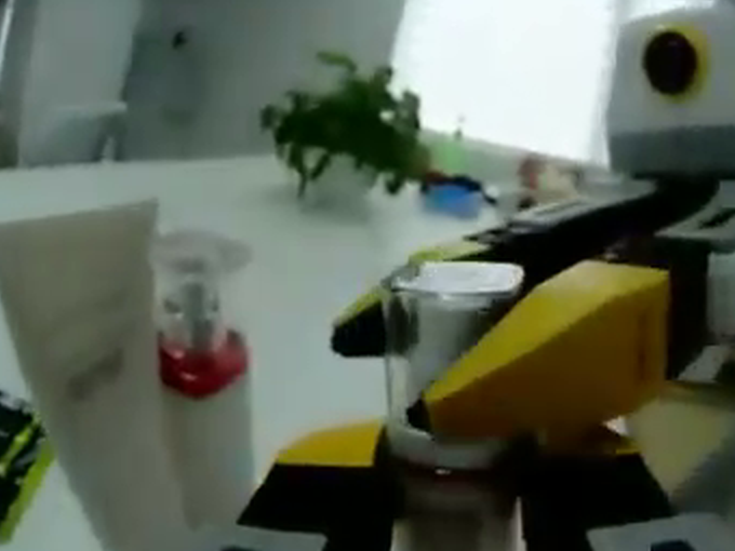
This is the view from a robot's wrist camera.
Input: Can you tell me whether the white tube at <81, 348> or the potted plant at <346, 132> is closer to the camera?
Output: the white tube
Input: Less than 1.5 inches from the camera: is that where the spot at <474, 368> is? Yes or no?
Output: no
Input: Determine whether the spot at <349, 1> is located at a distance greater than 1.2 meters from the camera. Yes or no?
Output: yes
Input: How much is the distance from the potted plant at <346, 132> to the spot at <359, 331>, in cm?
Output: 84.0 centimeters
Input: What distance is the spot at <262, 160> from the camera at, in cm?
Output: 153.3 centimeters
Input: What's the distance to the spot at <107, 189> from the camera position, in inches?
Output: 32.9 inches
